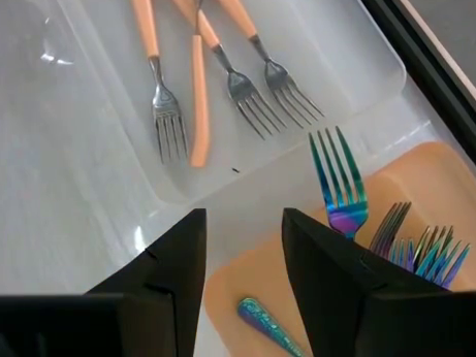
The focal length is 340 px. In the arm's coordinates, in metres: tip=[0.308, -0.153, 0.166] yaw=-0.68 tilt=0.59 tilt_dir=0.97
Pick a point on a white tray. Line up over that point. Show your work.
White tray: pixel (323, 40)
Going straight down, the gripper lands at: (245, 241)
Offset right in the picture ≈ 0.069 m
Offset up in the picture ≈ 0.169 m
Picture right, in the arm's axes = (cos(yaw), sin(yaw)) = (cos(-0.68), sin(-0.68)) = (0.778, -0.629)
Picture up, in the arm's axes = (-sin(yaw), cos(yaw)) = (0.629, 0.778)
Move = offset right · picture right + offset up · picture up = 0.069 · (0.778, -0.629) + 0.169 · (0.629, 0.778) = (0.160, 0.088) m
Target = tip + move = (0.308, -0.153) + (0.160, 0.088) = (0.468, -0.065) m
Length of the move = √(0.160² + 0.088²) = 0.183 m
Lined up before moving (within 0.02 m)? 0.183 ≥ 0.02, so no
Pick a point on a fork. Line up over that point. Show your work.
Fork: pixel (347, 208)
Going straight down, the gripper lands at: (245, 241)
Offset right in the picture ≈ 0.061 m
Offset up in the picture ≈ 0.017 m
Picture right, in the arm's axes = (cos(yaw), sin(yaw)) = (cos(-0.68), sin(-0.68)) = (0.778, -0.629)
Picture up, in the arm's axes = (-sin(yaw), cos(yaw)) = (0.629, 0.778)
Move = offset right · picture right + offset up · picture up = 0.061 · (0.778, -0.629) + 0.017 · (0.629, 0.778) = (0.058, -0.025) m
Target = tip + move = (0.308, -0.153) + (0.058, -0.025) = (0.366, -0.178) m
Length of the move = √(0.058² + (-0.025)²) = 0.063 m
Lined up before moving (within 0.02 m)? 0.063 ≥ 0.02, so no
